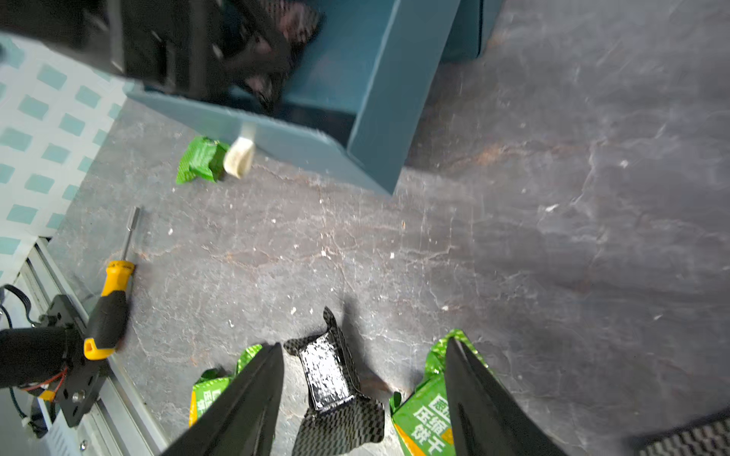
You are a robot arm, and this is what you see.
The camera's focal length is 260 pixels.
**Question:** Give me the depth of the surface at column 519, row 425. Round it. Tell me briefly.
**Answer:** The z-distance from the camera to the surface at column 519, row 425 is 0.06 metres.

**Question:** Give me the depth of the surface at column 578, row 130. Round it. Tell me briefly.
**Answer:** The z-distance from the camera to the surface at column 578, row 130 is 0.17 metres.

**Question:** Give me the depth of the surface at column 185, row 52. Round it. Tell me briefly.
**Answer:** The z-distance from the camera to the surface at column 185, row 52 is 0.13 metres.

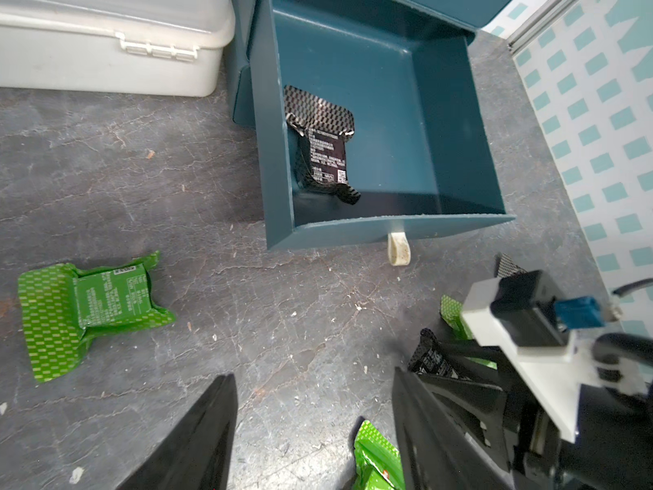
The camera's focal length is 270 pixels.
**Question:** Give me the depth of the surface at column 177, row 379. Round it. Tell me briefly.
**Answer:** The z-distance from the camera to the surface at column 177, row 379 is 0.20 metres.

**Question:** Give me the depth of the surface at column 141, row 274. Round it. Tell me briefly.
**Answer:** The z-distance from the camera to the surface at column 141, row 274 is 0.20 metres.

**Question:** Give me the depth of the surface at column 272, row 55. Round it. Tell me briefly.
**Answer:** The z-distance from the camera to the surface at column 272, row 55 is 0.16 metres.

